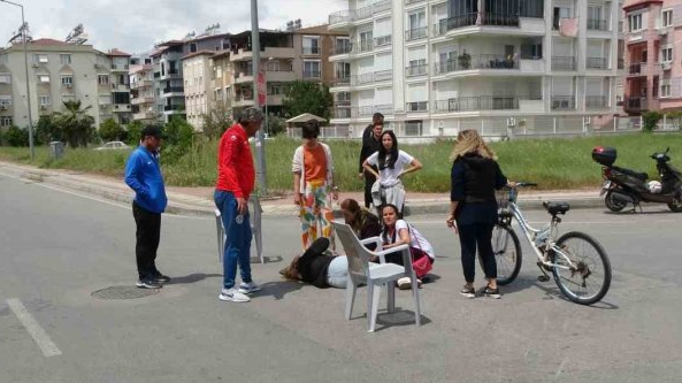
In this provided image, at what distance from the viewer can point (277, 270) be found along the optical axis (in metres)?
9.40

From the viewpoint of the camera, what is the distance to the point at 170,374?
5.36m

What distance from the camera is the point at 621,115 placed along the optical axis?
58.1m

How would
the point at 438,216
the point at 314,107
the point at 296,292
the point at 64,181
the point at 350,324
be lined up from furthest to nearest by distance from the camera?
the point at 314,107 → the point at 64,181 → the point at 438,216 → the point at 296,292 → the point at 350,324

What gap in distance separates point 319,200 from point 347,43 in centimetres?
5921

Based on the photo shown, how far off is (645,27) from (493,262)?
2474 inches

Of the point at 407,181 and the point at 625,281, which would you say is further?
the point at 407,181

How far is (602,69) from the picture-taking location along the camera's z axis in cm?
5489

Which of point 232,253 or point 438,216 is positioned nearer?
point 232,253

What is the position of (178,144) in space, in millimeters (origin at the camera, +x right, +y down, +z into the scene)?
(-5913, -1719, 27637)

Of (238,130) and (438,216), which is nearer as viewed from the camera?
(238,130)

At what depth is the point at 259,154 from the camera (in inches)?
691

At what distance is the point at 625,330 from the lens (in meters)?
6.41

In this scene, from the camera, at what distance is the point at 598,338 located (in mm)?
6186

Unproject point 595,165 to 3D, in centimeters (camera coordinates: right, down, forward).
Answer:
(690, -71, 2122)

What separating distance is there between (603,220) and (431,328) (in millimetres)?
8350

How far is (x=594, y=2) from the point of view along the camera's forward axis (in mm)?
54695

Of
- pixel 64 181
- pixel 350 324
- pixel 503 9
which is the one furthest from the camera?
pixel 503 9

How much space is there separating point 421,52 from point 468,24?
205 inches

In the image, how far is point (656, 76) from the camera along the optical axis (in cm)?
6402

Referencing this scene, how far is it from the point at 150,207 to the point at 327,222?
2.11 meters

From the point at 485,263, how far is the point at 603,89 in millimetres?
51486

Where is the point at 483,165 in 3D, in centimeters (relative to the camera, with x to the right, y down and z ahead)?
(133, -25, 727)
